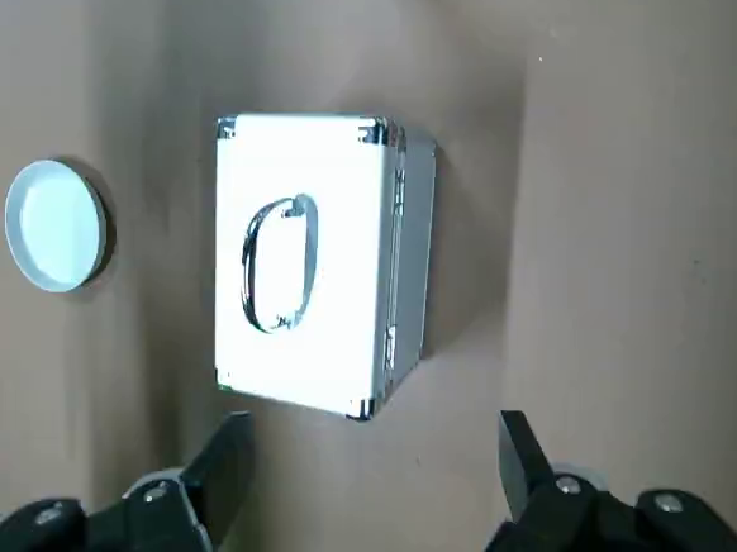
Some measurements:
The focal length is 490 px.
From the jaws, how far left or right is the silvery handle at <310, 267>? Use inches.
Left by 2.8 in
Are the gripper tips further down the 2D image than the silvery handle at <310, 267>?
Yes
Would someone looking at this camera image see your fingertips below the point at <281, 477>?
No
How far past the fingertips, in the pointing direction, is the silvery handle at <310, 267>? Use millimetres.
246 mm
